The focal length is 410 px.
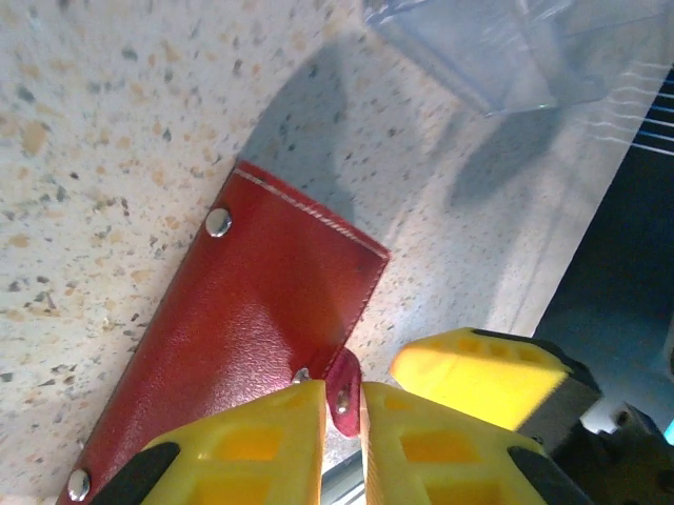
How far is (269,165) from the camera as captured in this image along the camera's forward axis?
0.373 ft

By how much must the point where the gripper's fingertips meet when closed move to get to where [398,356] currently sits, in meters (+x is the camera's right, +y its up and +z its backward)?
(0.023, -0.008, -0.072)

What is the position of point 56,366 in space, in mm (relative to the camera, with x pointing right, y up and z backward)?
(-64, -26, -93)

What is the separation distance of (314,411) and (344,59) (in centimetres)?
9.5

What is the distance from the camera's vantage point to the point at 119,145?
0.083m

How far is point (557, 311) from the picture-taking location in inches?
25.28

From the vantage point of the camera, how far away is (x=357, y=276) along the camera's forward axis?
0.434ft

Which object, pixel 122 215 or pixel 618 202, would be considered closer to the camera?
pixel 122 215

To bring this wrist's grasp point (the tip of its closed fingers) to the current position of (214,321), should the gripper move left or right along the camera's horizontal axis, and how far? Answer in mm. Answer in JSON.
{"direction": "left", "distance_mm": 32}

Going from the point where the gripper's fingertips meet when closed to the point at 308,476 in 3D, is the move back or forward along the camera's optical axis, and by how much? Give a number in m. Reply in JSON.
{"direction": "back", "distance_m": 0.031}

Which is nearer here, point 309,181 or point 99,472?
point 99,472

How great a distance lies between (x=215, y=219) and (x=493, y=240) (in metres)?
0.232

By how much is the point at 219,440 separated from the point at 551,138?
29.9 cm

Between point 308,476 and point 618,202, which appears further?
point 618,202

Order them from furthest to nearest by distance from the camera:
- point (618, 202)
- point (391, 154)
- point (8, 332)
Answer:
1. point (618, 202)
2. point (391, 154)
3. point (8, 332)

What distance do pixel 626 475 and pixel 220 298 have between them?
0.467 ft

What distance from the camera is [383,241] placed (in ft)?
0.580

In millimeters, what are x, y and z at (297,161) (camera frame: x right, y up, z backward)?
(-12, 27, -121)

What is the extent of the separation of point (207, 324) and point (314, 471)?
0.153 ft

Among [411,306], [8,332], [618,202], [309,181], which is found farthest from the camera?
[618,202]

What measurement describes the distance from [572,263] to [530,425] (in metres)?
0.547

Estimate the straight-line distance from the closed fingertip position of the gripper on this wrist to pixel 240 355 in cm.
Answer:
3.2

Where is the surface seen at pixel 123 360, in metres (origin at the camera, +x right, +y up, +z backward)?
(-0.055, -0.028, -0.105)

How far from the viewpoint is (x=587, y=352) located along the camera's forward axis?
62.0 centimetres

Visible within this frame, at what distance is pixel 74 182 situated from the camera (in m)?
0.080

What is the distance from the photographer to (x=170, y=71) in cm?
8.4

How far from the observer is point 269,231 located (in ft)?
0.340
